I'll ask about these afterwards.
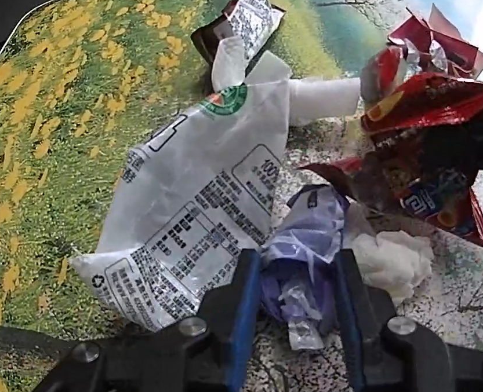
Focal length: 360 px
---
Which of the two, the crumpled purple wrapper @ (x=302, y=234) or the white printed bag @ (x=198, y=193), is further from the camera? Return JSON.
{"result": "white printed bag"}
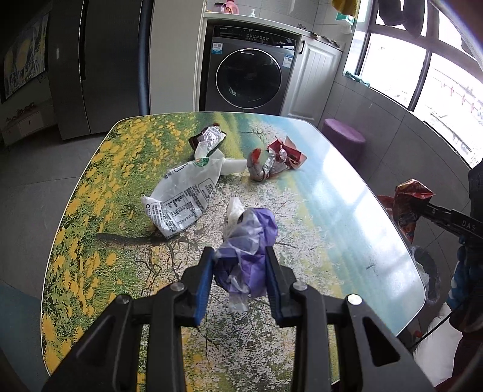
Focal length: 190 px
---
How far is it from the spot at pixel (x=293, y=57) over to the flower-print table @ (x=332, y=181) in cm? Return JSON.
{"result_cm": 124.4}
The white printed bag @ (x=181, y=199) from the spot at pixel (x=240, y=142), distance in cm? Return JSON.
{"result_cm": 20.7}
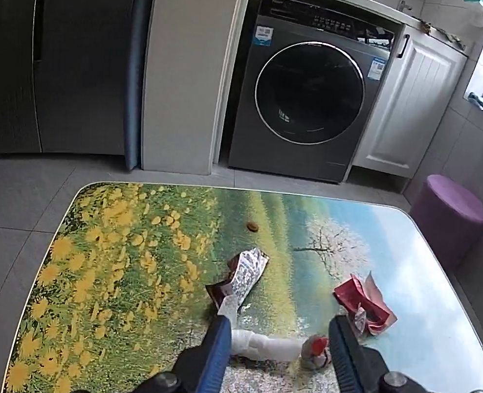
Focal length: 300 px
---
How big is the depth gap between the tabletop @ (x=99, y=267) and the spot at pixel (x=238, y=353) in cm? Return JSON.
{"result_cm": 7.4}
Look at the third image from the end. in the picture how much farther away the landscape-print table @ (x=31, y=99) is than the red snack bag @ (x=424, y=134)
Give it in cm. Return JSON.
{"result_cm": 11.3}
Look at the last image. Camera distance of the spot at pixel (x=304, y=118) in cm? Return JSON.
{"result_cm": 128.9}
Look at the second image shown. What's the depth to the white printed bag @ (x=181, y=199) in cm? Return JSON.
{"result_cm": 22.2}
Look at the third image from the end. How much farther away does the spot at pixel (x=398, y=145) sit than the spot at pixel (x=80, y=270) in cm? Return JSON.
{"result_cm": 2.2}
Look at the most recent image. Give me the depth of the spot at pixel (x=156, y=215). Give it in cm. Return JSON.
{"result_cm": 40.8}
